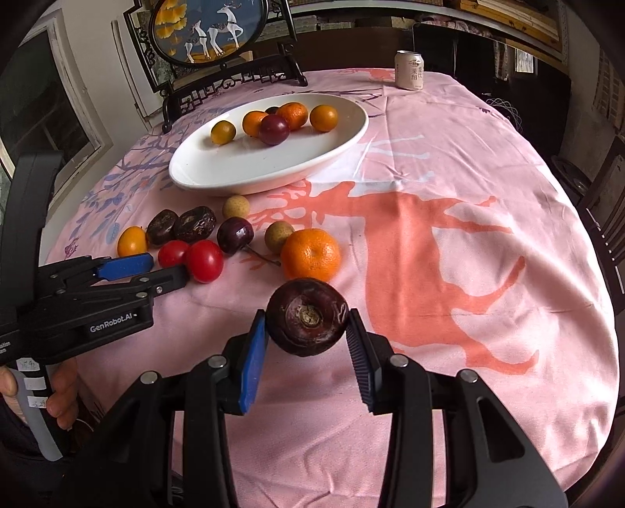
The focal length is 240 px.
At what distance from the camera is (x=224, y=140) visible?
11.82 inches

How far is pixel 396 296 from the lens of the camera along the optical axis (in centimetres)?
14.8

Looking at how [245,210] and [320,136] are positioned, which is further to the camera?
[320,136]

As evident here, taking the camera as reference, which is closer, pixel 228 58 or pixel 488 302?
pixel 488 302

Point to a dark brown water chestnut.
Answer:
[307,317]

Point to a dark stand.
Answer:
(206, 31)

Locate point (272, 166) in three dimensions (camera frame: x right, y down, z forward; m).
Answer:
(-0.041, -0.097, 0.250)

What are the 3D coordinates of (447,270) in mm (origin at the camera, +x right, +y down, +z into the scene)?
(97, 11, 148)

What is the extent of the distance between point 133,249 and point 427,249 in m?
0.261

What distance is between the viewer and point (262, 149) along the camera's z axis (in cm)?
27.9

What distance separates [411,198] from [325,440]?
18.5 cm

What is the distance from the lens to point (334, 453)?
9.1 cm

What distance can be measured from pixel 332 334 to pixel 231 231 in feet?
0.374

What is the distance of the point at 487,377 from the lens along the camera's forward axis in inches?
3.83

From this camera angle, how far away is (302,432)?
0.100 m

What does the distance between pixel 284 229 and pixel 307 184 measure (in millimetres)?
80

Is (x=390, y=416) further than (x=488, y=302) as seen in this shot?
No

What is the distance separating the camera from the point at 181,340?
0.149 metres

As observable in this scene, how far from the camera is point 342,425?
101mm
